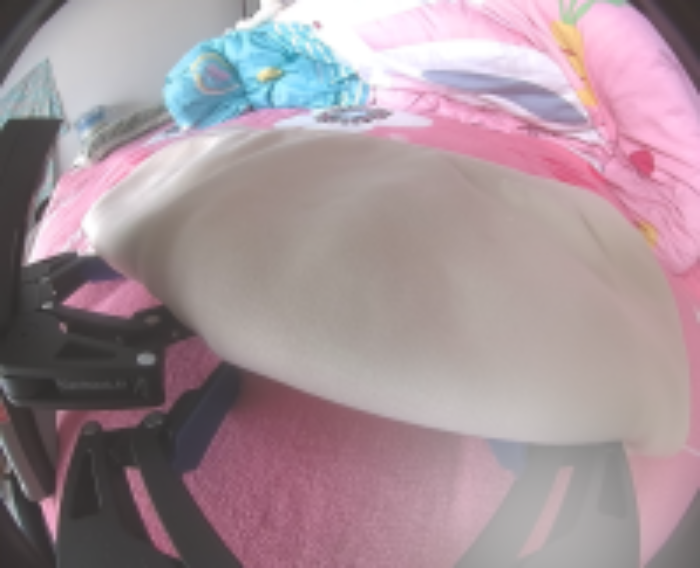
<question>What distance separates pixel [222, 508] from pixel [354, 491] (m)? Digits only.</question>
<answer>0.063</answer>
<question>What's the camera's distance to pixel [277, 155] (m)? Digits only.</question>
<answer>0.146</answer>
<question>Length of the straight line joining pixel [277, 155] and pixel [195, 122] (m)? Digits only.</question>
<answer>0.539</answer>
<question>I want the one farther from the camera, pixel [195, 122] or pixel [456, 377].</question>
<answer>pixel [195, 122]</answer>
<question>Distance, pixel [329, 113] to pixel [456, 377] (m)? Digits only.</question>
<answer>0.526</answer>
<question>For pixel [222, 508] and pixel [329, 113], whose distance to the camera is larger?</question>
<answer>pixel [329, 113]</answer>
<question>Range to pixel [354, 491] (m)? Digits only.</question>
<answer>0.095</answer>
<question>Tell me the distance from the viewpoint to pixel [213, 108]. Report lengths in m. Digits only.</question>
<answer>0.455</answer>
